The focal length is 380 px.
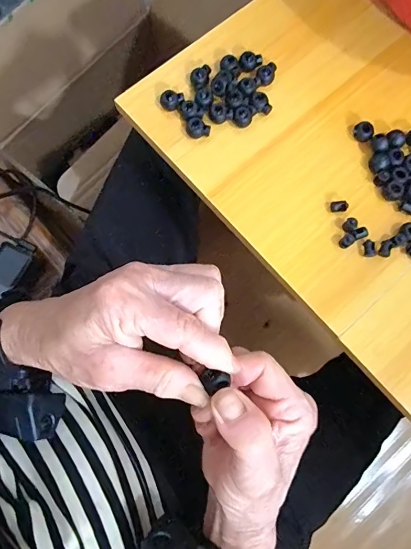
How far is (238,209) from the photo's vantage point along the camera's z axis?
13.34 inches

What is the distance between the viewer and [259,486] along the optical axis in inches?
8.05

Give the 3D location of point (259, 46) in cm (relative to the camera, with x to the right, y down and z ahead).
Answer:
(5.4, -22.7, 38.1)

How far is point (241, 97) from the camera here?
35.4cm

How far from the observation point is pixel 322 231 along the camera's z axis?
1.103 feet

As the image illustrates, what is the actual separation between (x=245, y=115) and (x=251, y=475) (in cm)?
29.6

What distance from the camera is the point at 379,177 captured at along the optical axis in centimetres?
34.2

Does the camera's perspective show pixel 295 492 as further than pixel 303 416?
Yes

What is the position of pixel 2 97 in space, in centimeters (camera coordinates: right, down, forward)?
(-33.3, -29.0, 62.7)

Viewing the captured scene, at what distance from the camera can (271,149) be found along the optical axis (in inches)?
13.82

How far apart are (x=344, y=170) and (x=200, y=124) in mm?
139

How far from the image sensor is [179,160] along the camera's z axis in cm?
35.1

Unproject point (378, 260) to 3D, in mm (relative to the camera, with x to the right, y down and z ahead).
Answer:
(150, -12, 331)

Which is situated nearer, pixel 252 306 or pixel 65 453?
pixel 65 453

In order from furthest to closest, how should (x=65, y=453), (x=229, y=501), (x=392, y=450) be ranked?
(x=392, y=450)
(x=65, y=453)
(x=229, y=501)

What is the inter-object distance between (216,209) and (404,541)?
790 mm

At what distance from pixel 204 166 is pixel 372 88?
0.18m

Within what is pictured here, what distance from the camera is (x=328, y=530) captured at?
754 mm

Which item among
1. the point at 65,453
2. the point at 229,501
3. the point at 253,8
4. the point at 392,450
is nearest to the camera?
the point at 229,501

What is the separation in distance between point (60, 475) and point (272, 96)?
35.9 centimetres

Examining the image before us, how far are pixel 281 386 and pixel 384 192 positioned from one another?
0.21 m

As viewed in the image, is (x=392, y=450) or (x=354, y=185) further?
(x=392, y=450)

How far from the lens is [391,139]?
347mm
